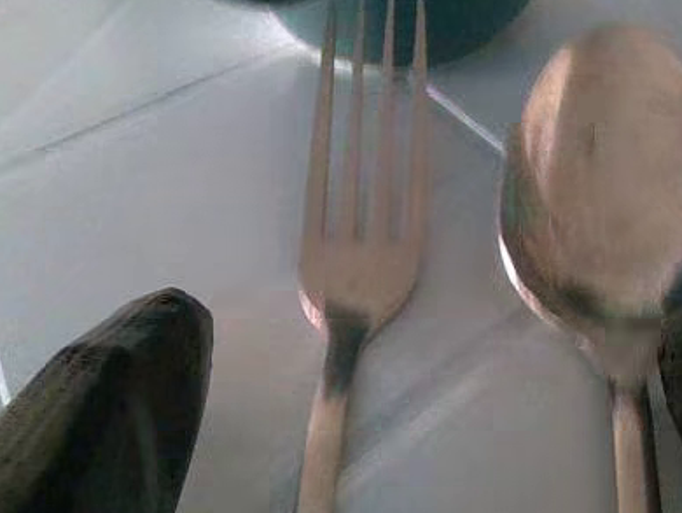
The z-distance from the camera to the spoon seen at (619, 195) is 12 cm.
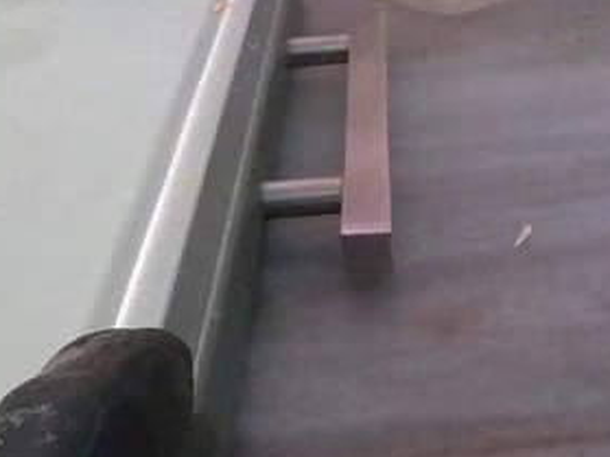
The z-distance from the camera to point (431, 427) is 16 cm.
